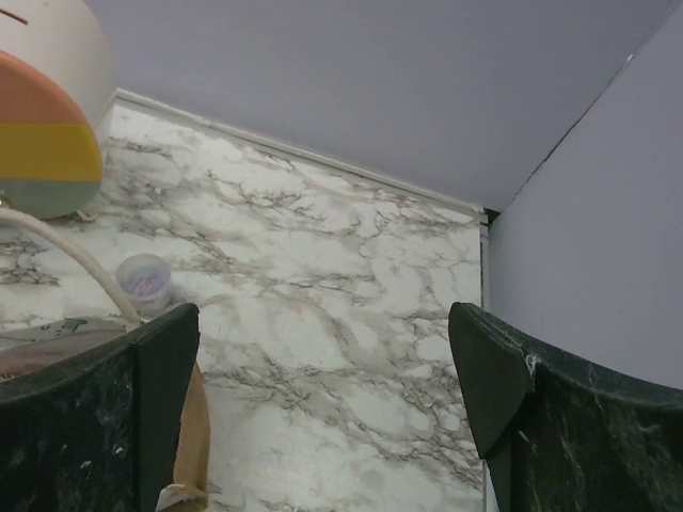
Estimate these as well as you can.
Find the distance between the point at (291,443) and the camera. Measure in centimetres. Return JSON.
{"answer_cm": 47.2}
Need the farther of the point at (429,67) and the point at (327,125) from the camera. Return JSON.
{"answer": "point at (327,125)"}
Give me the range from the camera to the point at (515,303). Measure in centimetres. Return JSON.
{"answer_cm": 64.1}
